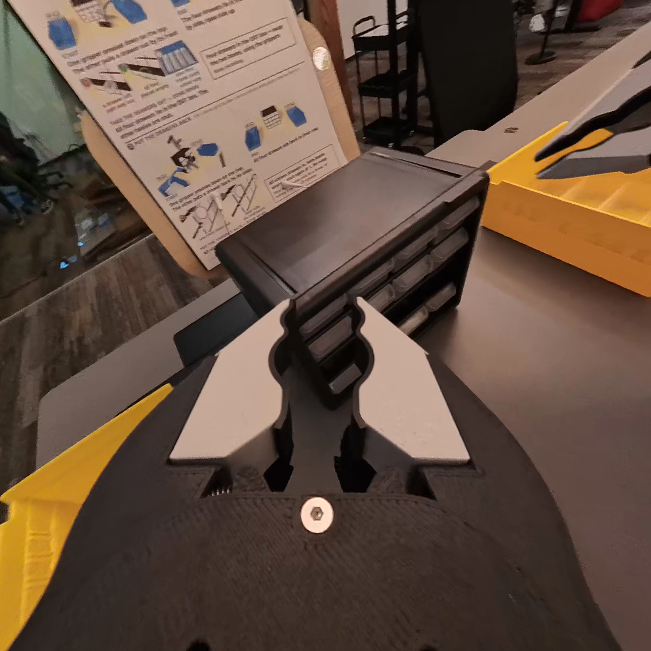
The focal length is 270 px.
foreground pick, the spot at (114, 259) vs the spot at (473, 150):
The spot at (473, 150)
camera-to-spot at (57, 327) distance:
1952 millimeters
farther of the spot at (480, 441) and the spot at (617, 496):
The spot at (617, 496)
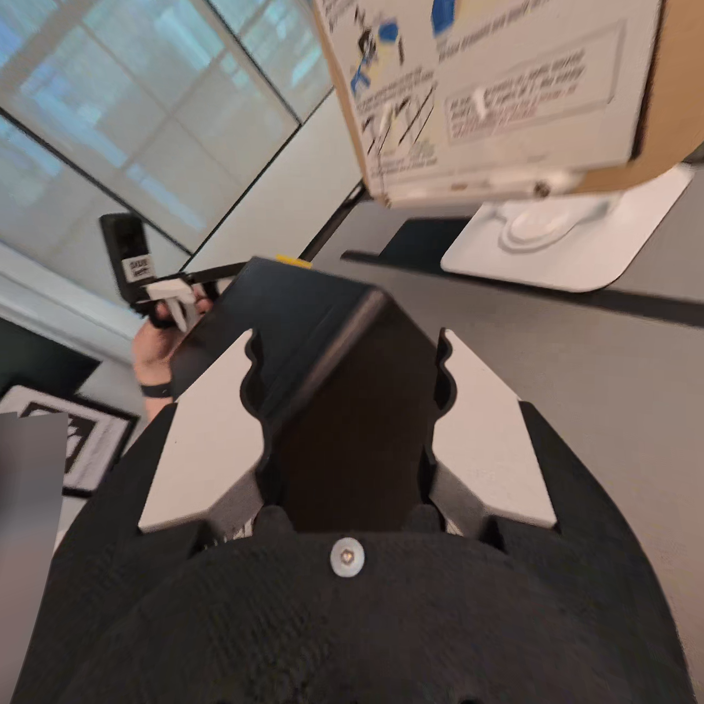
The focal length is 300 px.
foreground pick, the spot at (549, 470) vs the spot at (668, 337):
The spot at (549, 470)
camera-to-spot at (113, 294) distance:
2416 millimeters
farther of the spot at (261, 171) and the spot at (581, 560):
The spot at (261, 171)
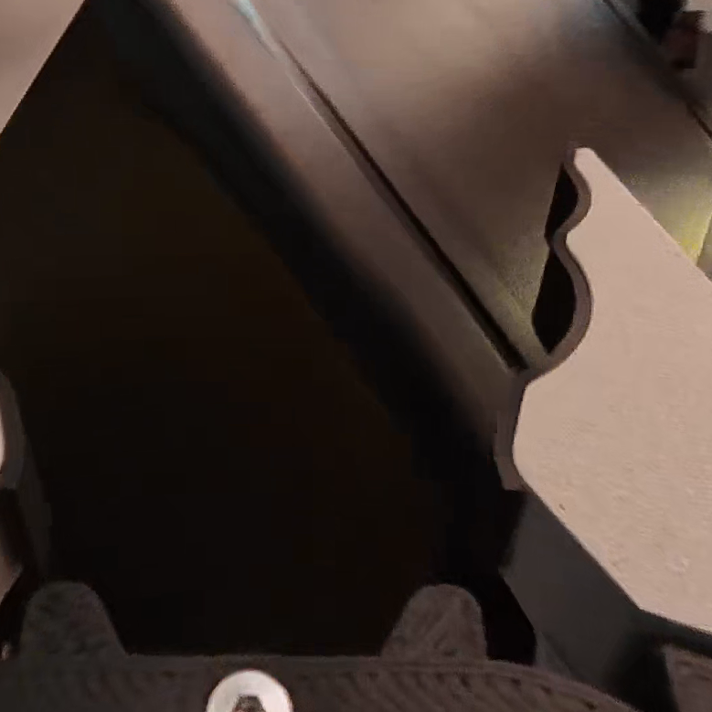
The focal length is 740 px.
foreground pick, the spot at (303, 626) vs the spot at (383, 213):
The spot at (383, 213)
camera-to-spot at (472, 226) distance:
169 millimeters
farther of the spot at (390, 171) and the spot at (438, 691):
The spot at (390, 171)
